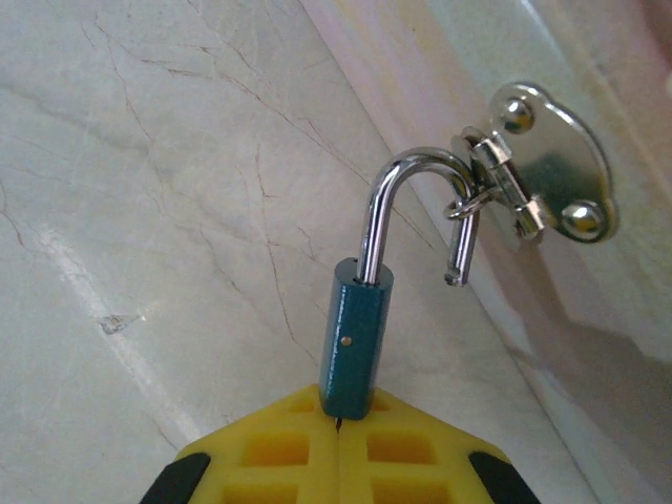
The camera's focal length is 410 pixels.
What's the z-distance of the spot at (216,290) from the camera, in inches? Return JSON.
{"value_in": 5.0}
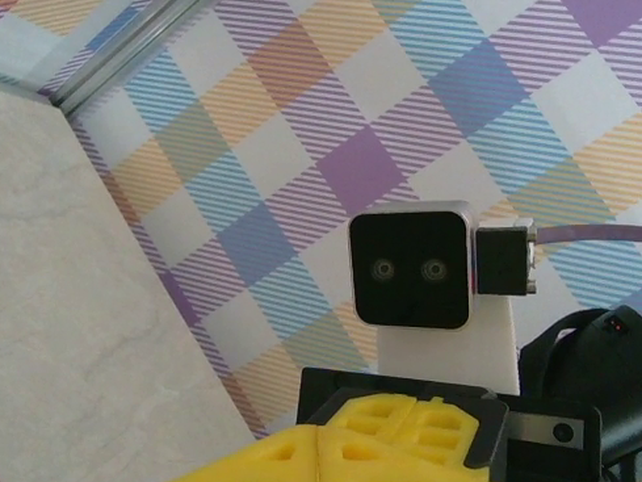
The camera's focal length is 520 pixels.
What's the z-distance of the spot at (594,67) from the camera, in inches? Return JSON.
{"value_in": 24.2}
